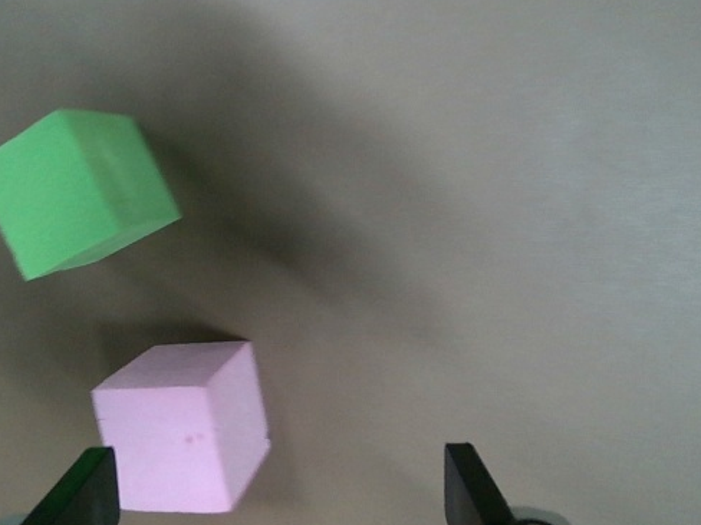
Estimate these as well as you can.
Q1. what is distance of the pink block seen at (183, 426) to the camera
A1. Approximately 9.5 inches.

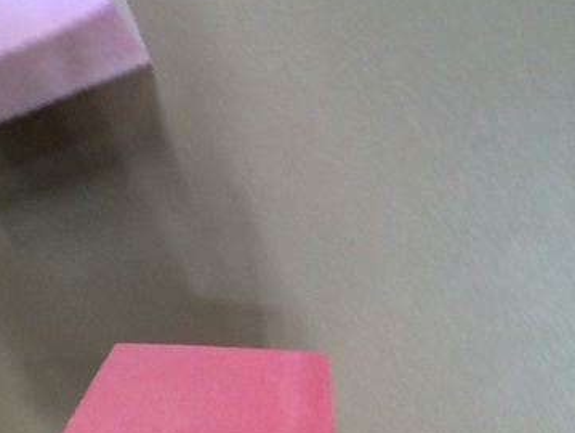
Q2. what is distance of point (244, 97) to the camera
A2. Approximately 7.9 inches.

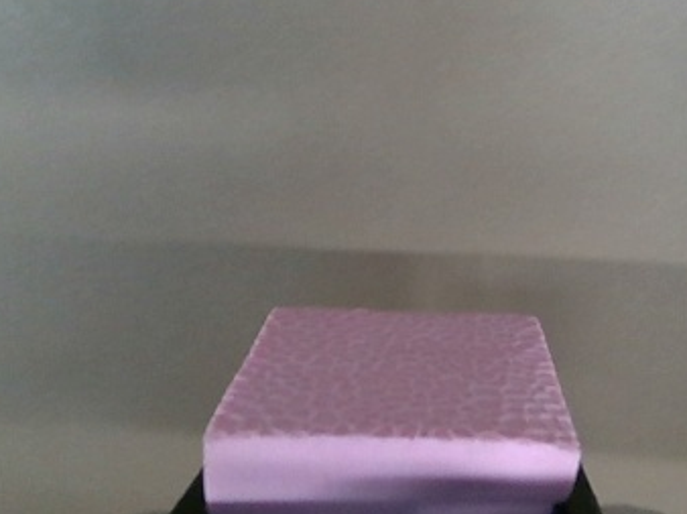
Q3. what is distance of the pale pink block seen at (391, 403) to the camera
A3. Approximately 5.3 inches.

